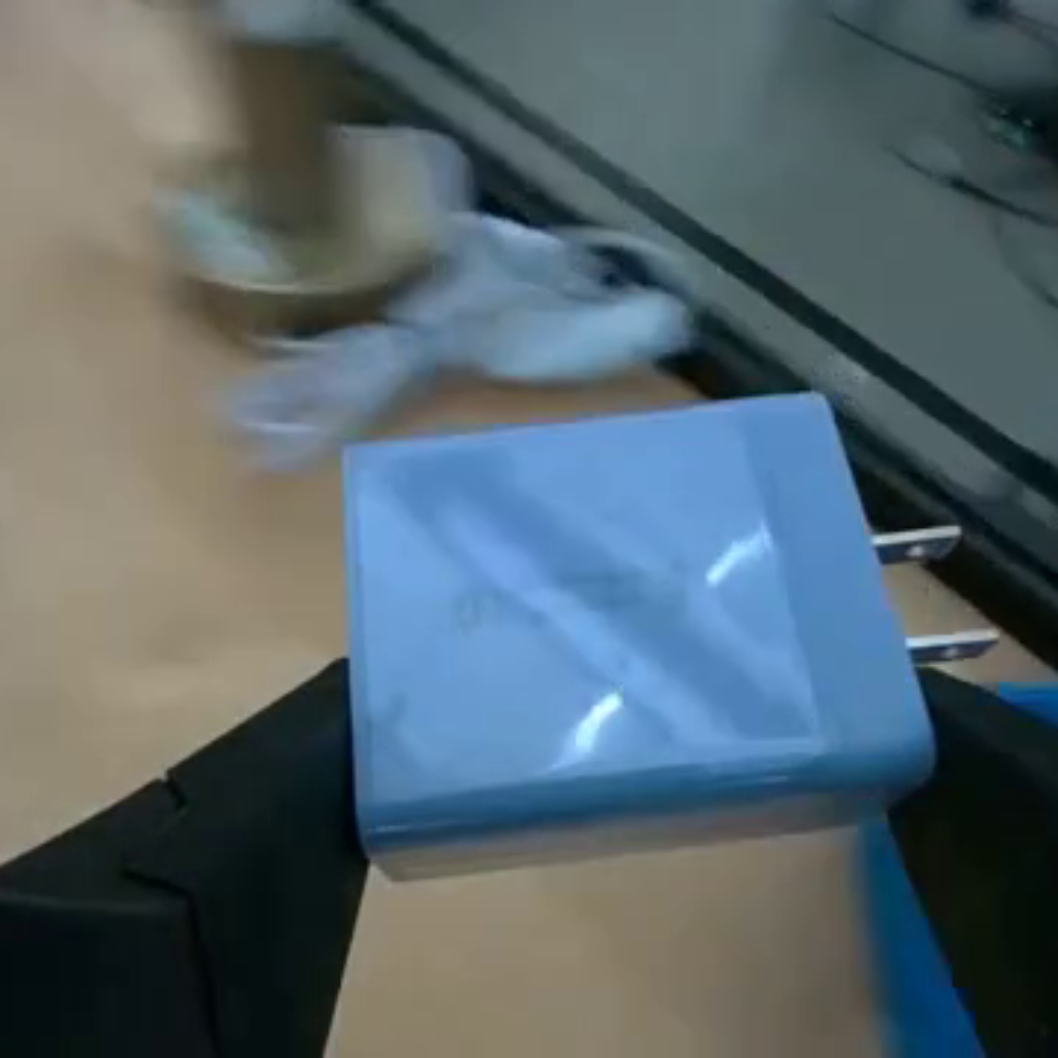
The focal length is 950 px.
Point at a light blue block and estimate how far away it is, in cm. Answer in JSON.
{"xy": [603, 633], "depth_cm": 8.6}
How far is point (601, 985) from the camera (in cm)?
21.6
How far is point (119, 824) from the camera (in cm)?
6.7
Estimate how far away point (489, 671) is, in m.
0.085
